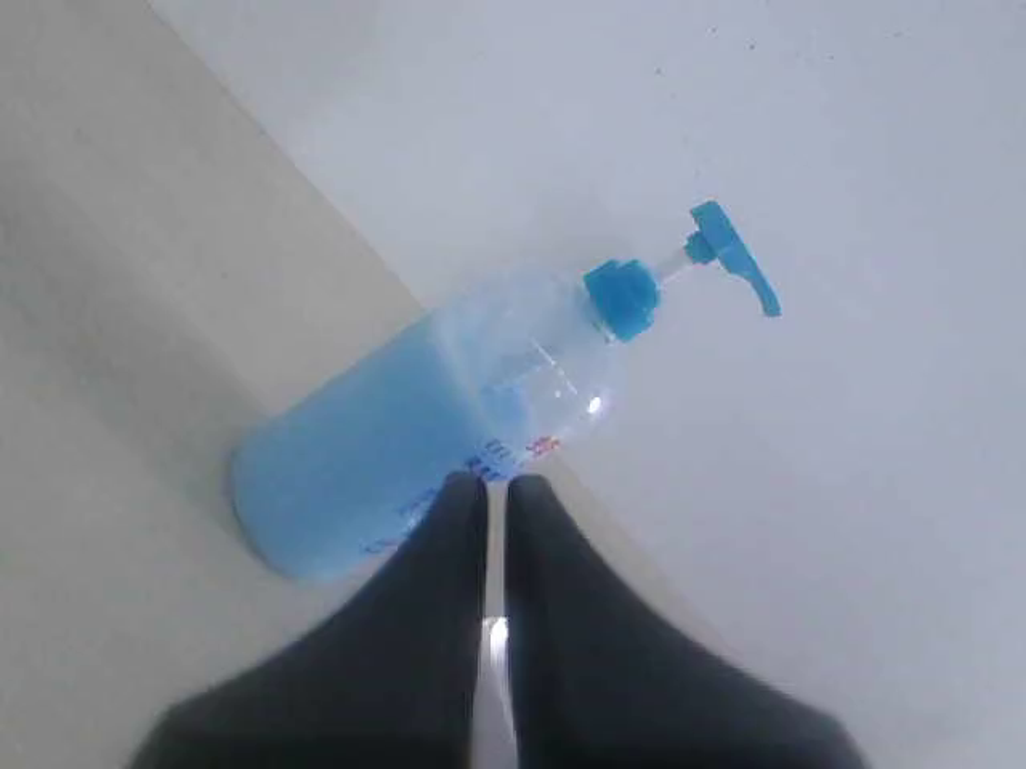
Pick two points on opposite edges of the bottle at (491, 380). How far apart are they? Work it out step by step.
Actual size ≈ 26.7 cm
Endpoints: (242, 531), (736, 233)
Size in pixels = √((736 - 242)² + (531 - 233)²) = 577 px
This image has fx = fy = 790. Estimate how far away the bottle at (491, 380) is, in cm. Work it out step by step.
Depth = focal length · actual size / size in pixels = 790 · 26.7 / 577 = 36.6 cm
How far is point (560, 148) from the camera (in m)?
0.625
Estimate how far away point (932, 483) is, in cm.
68.6
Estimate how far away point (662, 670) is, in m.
0.065
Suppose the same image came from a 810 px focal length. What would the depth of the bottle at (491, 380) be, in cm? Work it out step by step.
Depth = focal length · actual size / size in pixels = 810 · 26.7 / 577 = 37.5 cm
